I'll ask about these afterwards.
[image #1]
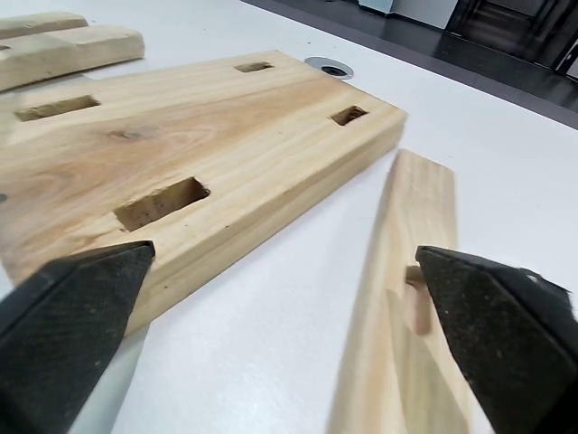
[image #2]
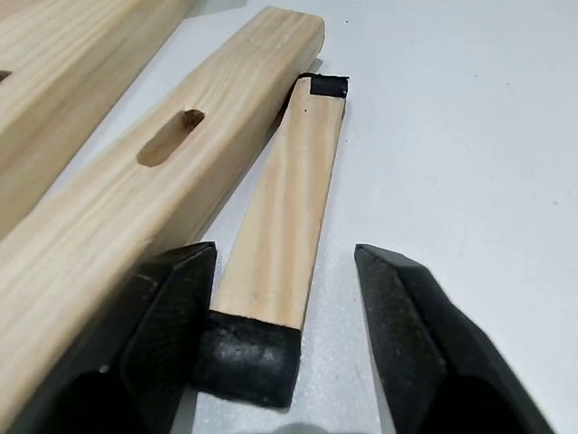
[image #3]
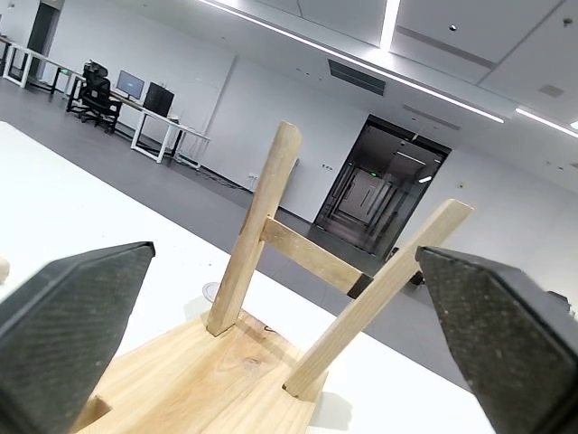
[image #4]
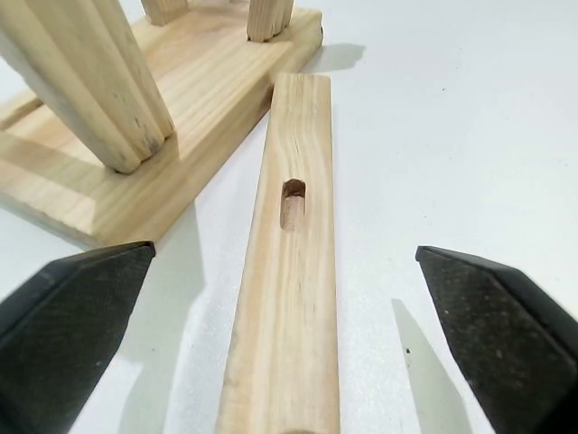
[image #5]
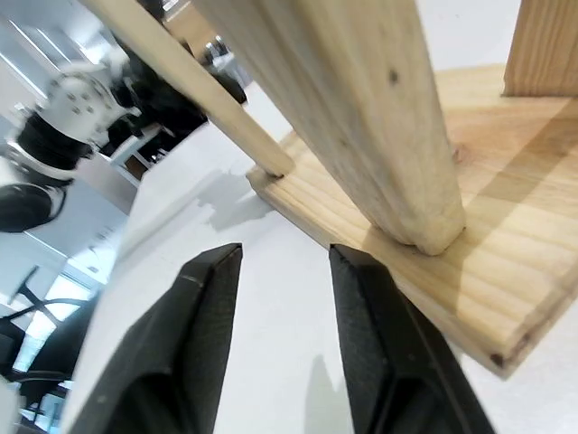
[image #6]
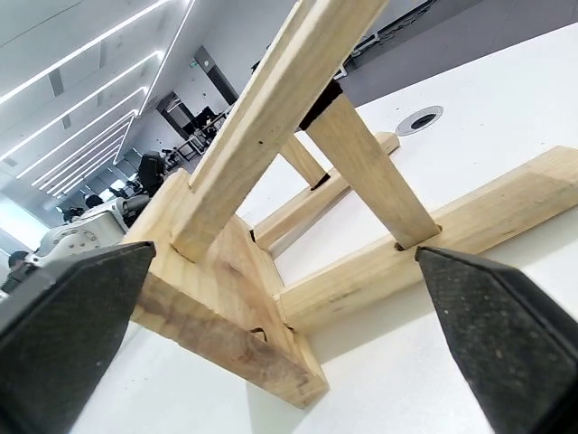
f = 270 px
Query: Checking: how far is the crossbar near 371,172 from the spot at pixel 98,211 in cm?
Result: Approx. 36.8 centimetres.
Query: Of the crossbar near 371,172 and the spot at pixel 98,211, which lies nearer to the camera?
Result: The crossbar near 371,172.
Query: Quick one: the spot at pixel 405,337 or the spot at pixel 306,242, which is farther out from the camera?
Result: The spot at pixel 306,242.
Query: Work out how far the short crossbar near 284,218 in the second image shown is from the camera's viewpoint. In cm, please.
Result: Approx. 9.6 centimetres.
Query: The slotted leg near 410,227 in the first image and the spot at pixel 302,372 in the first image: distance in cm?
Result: Approx. 8.8 centimetres.
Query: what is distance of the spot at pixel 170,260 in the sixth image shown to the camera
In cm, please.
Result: Approx. 12.9 centimetres.
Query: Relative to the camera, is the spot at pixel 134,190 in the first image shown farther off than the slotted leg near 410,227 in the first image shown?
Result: No.
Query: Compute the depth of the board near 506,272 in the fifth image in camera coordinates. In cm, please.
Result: Approx. 10.4 centimetres.
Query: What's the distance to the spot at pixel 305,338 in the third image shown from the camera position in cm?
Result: Approx. 36.0 centimetres.
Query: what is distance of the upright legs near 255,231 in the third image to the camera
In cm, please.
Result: Approx. 26.0 centimetres.
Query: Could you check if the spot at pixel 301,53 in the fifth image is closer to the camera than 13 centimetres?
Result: Yes.
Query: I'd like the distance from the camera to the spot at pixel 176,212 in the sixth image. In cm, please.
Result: Approx. 17.5 centimetres.
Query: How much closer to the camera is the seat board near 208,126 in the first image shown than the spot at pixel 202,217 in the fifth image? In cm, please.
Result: 20.4 centimetres.
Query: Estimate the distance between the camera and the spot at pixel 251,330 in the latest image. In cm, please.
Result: Approx. 13.6 centimetres.
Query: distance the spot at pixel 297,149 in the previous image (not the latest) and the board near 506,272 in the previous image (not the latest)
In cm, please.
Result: Approx. 22.2 centimetres.
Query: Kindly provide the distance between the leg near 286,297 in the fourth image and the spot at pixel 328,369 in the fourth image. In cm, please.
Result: Approx. 2.3 centimetres.
